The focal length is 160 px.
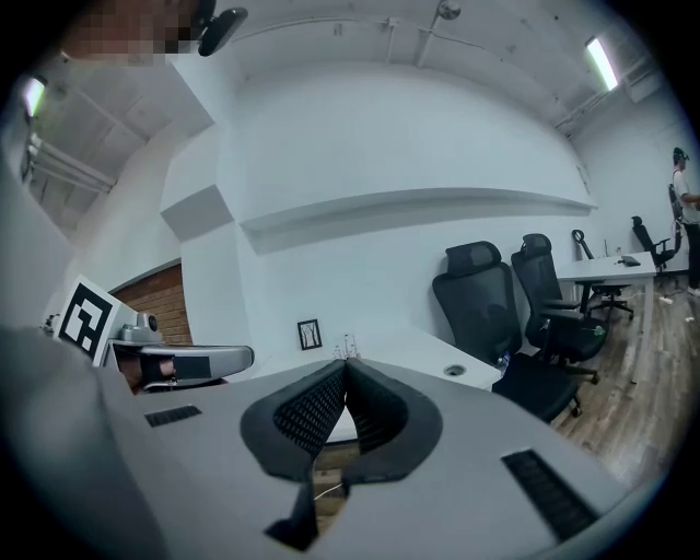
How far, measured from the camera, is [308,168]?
770 millimetres

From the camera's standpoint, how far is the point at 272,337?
0.87 meters

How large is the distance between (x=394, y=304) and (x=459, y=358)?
48.2 centimetres

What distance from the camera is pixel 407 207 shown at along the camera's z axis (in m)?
0.95

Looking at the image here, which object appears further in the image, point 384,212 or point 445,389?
point 384,212

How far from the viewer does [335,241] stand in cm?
92.0

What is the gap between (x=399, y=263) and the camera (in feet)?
3.04

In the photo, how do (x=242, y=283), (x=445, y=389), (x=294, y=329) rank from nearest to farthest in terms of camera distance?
1. (x=445, y=389)
2. (x=242, y=283)
3. (x=294, y=329)

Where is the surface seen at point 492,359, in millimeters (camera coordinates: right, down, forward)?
(810, 451, 708)

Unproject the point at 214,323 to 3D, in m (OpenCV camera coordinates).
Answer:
(-0.667, 0.219, 0.680)

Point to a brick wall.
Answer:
[153,301]

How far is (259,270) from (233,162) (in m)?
0.64

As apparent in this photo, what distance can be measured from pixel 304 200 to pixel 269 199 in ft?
0.62

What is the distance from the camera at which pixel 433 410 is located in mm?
46

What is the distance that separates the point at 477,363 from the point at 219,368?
597mm

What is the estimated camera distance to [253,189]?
29.68 inches

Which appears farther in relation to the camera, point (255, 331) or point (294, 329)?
point (294, 329)

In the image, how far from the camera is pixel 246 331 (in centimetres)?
68.1
